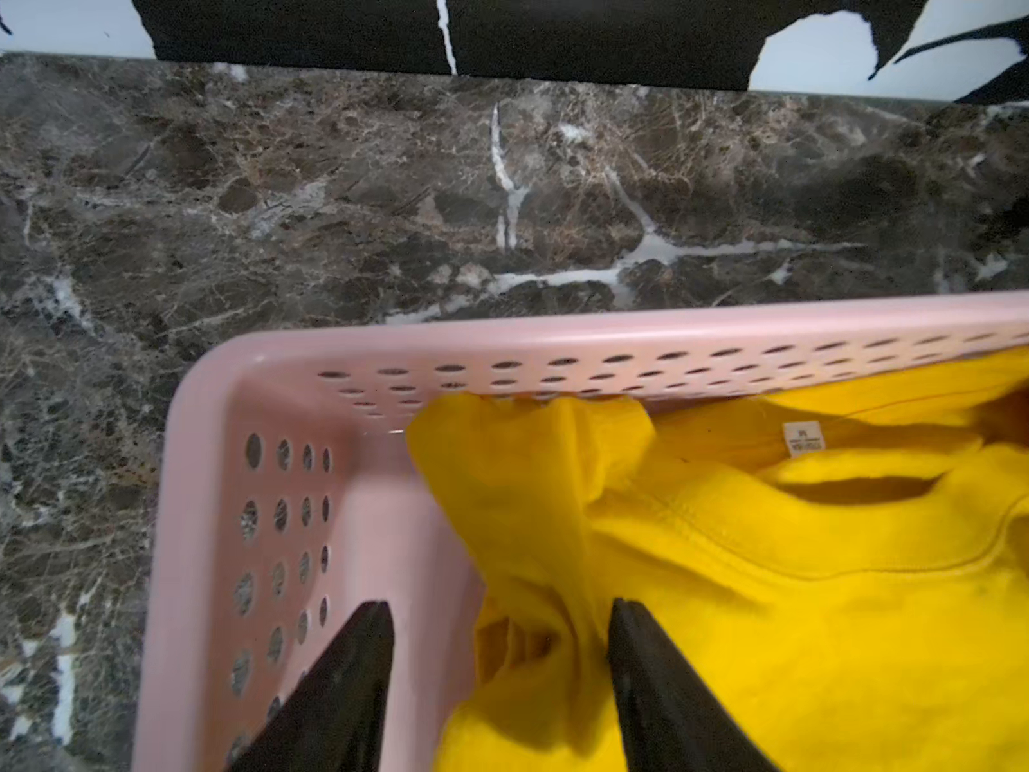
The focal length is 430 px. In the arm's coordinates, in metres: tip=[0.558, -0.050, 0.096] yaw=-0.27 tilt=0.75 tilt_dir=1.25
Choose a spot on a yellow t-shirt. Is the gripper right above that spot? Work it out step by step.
Yellow t-shirt: pixel (885, 585)
Spot straight below the gripper: (492, 574)
Error right in the picture ~ 0.123 m
Error up in the picture ~ 0.000 m
Picture right, in the arm's axes = (cos(yaw), sin(yaw)) = (cos(-0.27), sin(-0.27)) = (0.964, -0.267)
Picture up, in the arm's axes = (-sin(yaw), cos(yaw)) = (0.267, 0.964)
Move = error right * picture right + error up * picture up = 0.123 * (0.964, -0.267) + 0.000 * (0.267, 0.964) = (0.119, -0.033) m
New position = tip + move = (0.558, -0.050) + (0.119, -0.033) = (0.677, -0.083) m
Length of the move = sqrt(0.119**2 + (-0.033)**2) = 0.123 m
Lined up (within 0.02 m)? 0.123 >= 0.02, so no
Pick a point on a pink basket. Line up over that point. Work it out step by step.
Pink basket: pixel (301, 523)
Spot straight below the gripper: (492, 574)
Error right in the picture ~ -0.055 m
Error up in the picture ~ 0.019 m
Picture right, in the arm's axes = (cos(yaw), sin(yaw)) = (cos(-0.27), sin(-0.27)) = (0.964, -0.267)
Picture up, in the arm's axes = (-sin(yaw), cos(yaw)) = (0.267, 0.964)
Move = error right * picture right + error up * picture up = -0.055 * (0.964, -0.267) + 0.019 * (0.267, 0.964) = (-0.048, 0.033) m
New position = tip + move = (0.558, -0.050) + (-0.048, 0.033) = (0.510, -0.017) m
Length of the move = sqrt((-0.048)**2 + 0.033**2) = 0.058 m
Already lined up (within 0.02 m)? 0.058 >= 0.02, so no
